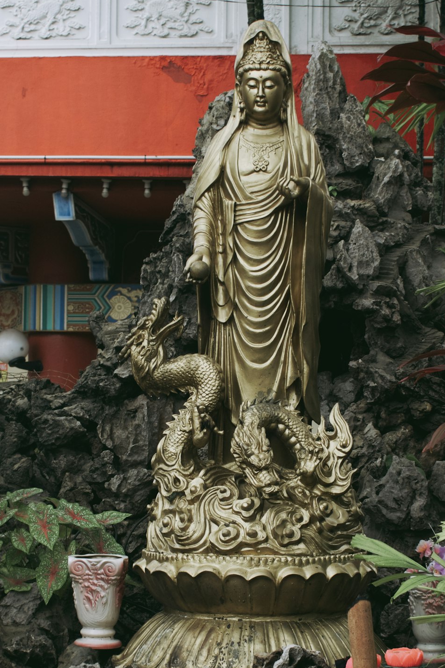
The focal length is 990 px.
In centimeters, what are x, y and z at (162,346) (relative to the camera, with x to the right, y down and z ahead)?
(-36, 7, 594)

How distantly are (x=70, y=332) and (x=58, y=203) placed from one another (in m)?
1.32

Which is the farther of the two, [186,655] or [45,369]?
[45,369]

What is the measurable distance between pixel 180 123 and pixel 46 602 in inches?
183

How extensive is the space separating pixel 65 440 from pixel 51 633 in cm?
153

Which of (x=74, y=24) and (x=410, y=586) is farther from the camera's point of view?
(x=74, y=24)

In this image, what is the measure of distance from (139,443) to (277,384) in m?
1.57

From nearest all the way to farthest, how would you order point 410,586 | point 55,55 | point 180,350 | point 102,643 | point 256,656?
point 410,586 < point 256,656 < point 102,643 < point 180,350 < point 55,55

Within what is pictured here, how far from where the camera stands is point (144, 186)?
8394mm

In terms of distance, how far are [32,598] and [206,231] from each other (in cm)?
241

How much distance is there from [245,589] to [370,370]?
7.44 ft

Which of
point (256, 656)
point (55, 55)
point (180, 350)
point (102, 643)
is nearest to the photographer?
point (256, 656)

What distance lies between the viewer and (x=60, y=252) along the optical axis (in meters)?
9.21

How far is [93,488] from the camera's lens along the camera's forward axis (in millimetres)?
6924

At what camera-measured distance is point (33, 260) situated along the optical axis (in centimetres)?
926

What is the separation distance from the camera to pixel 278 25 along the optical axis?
8.80 metres

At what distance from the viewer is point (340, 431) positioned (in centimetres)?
556

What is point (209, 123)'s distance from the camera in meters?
7.83

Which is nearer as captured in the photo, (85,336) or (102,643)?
(102,643)

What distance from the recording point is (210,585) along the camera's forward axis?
5021 millimetres

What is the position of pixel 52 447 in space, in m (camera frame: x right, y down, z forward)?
(-1.19, 0.80, 6.92)

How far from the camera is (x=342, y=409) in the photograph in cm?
708

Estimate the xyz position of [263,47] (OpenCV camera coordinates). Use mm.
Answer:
(248, -1751, 6033)
